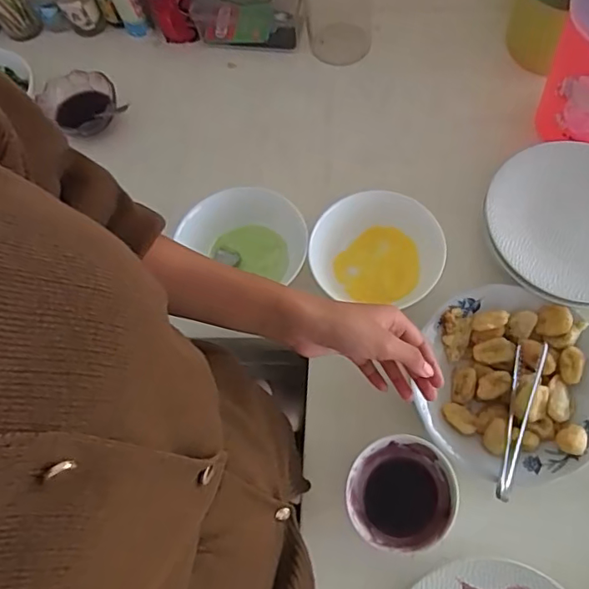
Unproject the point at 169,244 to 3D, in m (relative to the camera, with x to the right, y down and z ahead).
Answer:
(-0.094, -0.040, 0.444)

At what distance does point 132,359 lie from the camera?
25.8cm

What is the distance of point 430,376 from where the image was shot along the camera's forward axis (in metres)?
0.462

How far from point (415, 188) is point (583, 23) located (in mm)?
261

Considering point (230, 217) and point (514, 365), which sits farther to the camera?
point (230, 217)

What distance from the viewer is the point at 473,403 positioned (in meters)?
0.536

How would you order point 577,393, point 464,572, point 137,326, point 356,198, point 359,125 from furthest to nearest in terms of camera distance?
point 359,125
point 356,198
point 577,393
point 464,572
point 137,326

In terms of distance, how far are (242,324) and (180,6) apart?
21.22 inches

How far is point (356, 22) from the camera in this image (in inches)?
31.09

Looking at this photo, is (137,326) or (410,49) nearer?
(137,326)

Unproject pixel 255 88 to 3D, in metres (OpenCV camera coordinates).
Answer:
(-0.051, -0.297, 0.787)

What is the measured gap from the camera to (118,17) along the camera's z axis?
2.707 ft

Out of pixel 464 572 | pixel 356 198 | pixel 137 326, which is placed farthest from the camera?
pixel 356 198

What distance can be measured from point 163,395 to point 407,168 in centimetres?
50.5

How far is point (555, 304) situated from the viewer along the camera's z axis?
537 millimetres

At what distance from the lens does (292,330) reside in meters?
0.442

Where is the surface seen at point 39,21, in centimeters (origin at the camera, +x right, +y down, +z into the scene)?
(-36.2, -39.9, 84.6)

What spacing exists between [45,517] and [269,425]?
269mm

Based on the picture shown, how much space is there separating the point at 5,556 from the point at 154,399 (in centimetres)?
8.3

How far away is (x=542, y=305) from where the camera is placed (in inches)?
21.32

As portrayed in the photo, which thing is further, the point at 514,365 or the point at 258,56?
the point at 258,56

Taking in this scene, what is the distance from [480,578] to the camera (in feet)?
1.556

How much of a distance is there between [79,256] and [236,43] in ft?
2.149
